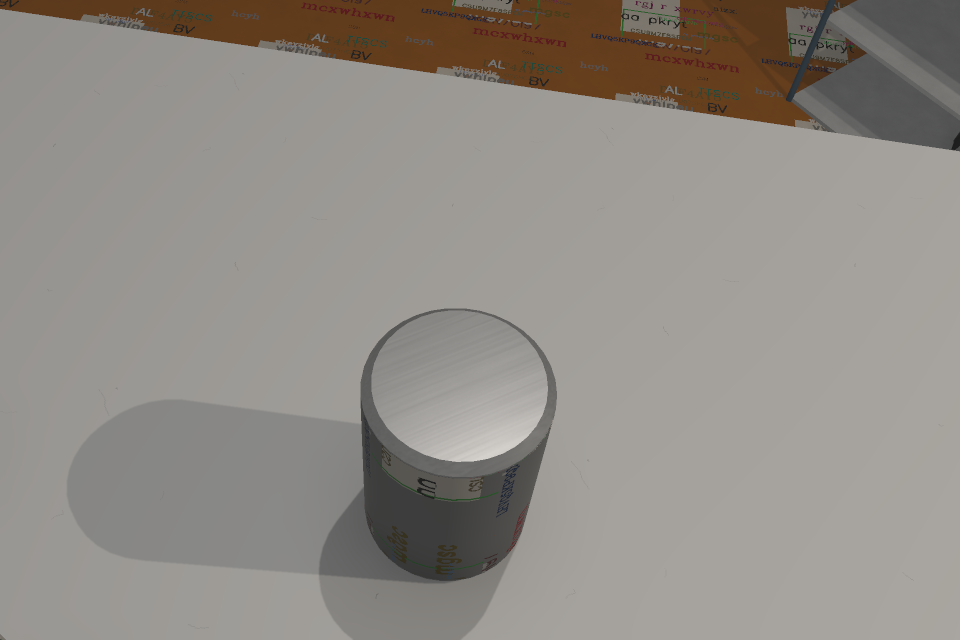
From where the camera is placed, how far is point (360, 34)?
1983 mm

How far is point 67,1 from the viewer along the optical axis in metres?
1.971

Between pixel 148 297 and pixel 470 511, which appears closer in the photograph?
pixel 470 511

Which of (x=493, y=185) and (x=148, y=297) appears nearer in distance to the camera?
(x=148, y=297)

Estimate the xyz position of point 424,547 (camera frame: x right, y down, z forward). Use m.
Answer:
(-0.023, 0.093, 0.409)

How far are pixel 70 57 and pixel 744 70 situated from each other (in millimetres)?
1639

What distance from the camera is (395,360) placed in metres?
0.375

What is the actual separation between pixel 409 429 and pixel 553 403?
0.181 feet

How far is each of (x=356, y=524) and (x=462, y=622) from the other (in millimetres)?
65

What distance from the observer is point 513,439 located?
35.9 centimetres

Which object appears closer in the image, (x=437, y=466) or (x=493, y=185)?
(x=437, y=466)

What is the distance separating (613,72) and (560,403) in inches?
62.48

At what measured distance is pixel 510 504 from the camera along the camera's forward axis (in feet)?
1.279

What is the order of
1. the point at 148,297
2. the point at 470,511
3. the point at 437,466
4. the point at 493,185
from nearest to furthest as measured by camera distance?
1. the point at 437,466
2. the point at 470,511
3. the point at 148,297
4. the point at 493,185

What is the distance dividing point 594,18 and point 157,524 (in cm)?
181.5

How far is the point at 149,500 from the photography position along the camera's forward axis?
17.78 inches

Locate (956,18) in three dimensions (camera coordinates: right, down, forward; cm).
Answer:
(87.8, -55.5, 183.7)

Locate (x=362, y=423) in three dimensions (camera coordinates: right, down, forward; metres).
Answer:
(-0.045, 0.039, 0.379)

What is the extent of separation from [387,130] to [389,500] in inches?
10.97

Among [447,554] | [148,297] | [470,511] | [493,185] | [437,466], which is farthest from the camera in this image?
[493,185]

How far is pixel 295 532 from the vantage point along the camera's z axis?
1.471 ft

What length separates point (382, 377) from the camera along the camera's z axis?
0.370 metres

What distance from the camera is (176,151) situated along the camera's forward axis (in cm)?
57.5
